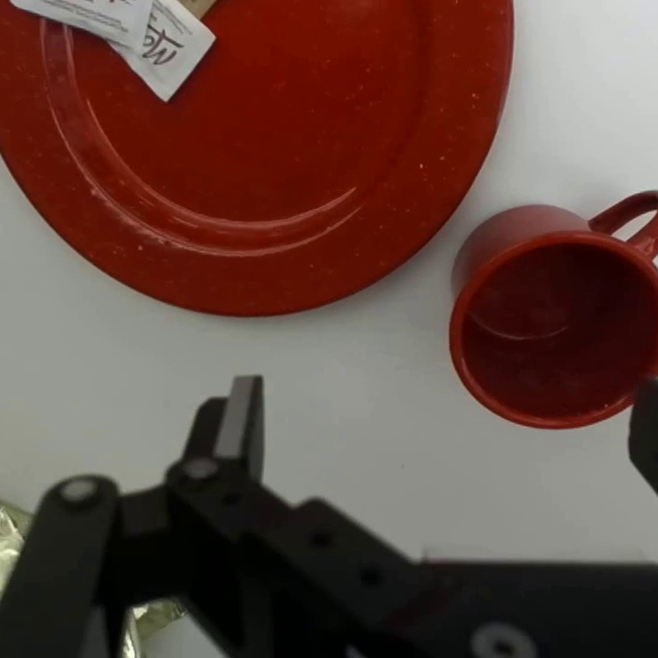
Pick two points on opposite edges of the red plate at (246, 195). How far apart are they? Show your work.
True span ≈ 24.6 cm
Edge pixels: (4, 157), (483, 157)
Span in pixels = 483 − 4 = 479 px
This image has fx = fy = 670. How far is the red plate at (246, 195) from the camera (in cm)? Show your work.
Depth = focal length × true span / span in pixels = 670 × 24.6 / 479 = 34.4 cm
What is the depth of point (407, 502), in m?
0.43
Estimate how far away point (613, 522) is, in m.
0.42
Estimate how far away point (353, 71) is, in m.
0.33
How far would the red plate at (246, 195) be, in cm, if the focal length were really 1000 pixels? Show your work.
Depth = focal length × true span / span in pixels = 1000 × 24.6 / 479 = 51.4 cm
